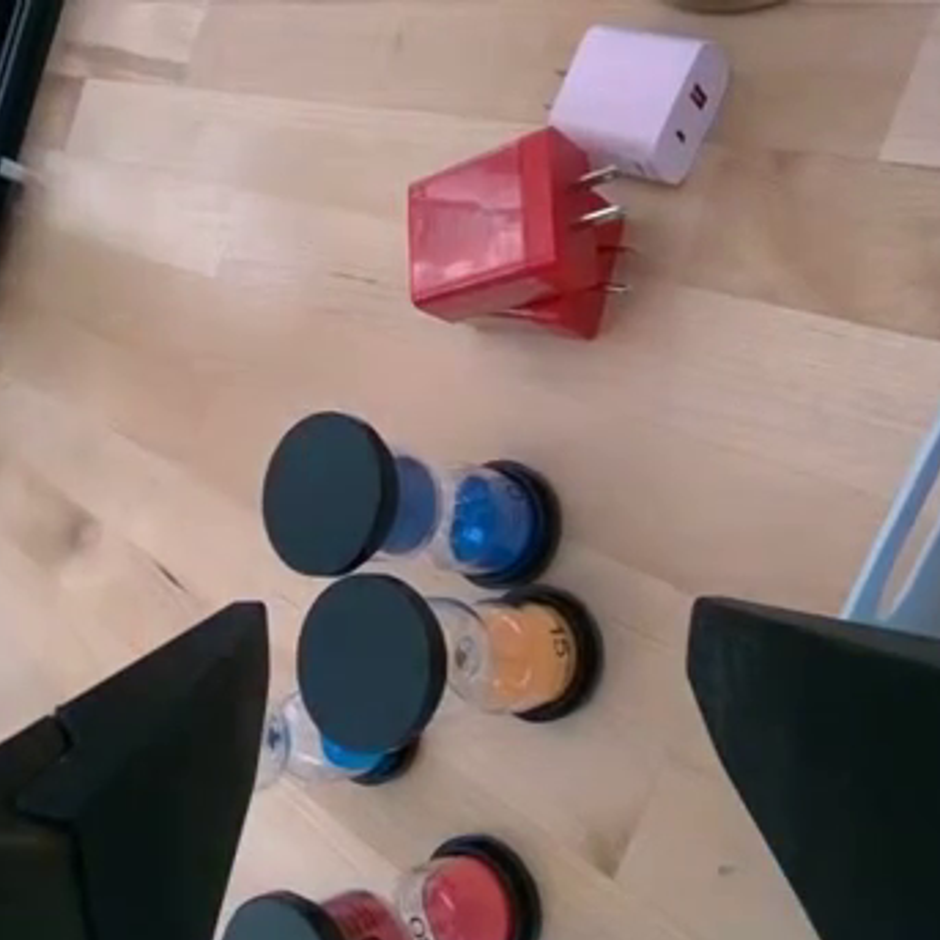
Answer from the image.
Based on the wrist camera, what up or down move of the end effector aligns it with the red-sand timer seen at (450, 933)? Report lengths in centimeters. Roughly is fine. Leave out the unit. Use signs: + is up. Answer: -18
After a 24cm push forward along its pointing axis, is the end effector still shy of the red-sand timer seen at (450, 933)? Answer: No
